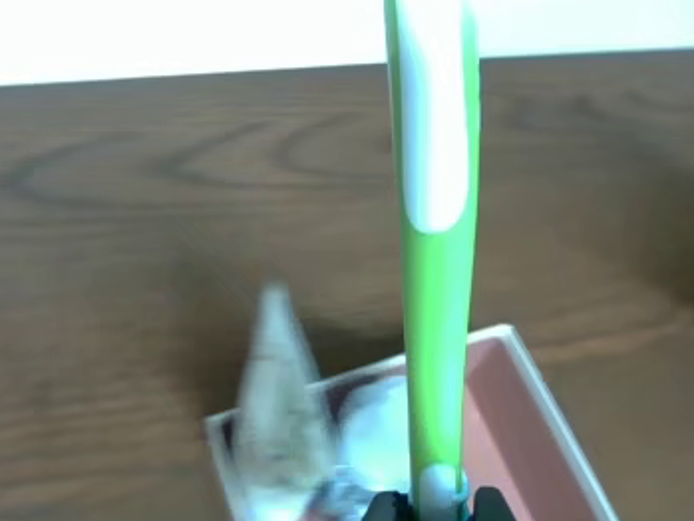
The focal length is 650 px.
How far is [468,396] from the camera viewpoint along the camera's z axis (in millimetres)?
472

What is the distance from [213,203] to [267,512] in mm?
282

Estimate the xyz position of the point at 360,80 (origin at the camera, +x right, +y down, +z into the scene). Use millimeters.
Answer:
(16, -174, 641)

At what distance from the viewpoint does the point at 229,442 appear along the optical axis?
0.34 m

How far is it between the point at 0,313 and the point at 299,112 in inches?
11.53

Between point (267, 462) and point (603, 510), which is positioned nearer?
point (267, 462)

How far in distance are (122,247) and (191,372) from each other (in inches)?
4.52

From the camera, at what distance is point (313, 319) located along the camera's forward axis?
1.609ft

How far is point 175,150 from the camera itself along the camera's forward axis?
55.8 cm

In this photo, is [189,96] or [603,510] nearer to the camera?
[603,510]

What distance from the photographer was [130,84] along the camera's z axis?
590 millimetres

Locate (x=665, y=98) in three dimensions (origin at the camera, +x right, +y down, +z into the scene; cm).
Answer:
(36.3, -18.6, 70.9)

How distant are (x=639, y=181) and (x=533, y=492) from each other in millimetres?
360

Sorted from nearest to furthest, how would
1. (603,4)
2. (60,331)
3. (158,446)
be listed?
(158,446) < (60,331) < (603,4)

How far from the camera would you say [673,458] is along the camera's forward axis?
0.47m

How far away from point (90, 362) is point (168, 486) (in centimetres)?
10.0

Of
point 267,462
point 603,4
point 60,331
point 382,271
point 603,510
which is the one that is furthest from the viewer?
point 603,4

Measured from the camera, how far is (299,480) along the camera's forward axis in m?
0.28

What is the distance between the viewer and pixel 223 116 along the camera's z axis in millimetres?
588

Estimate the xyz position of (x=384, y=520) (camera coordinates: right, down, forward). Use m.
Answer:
(0.005, 0.033, 0.080)

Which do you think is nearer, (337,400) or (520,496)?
(337,400)

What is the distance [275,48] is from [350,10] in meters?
0.08

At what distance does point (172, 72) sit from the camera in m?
0.60
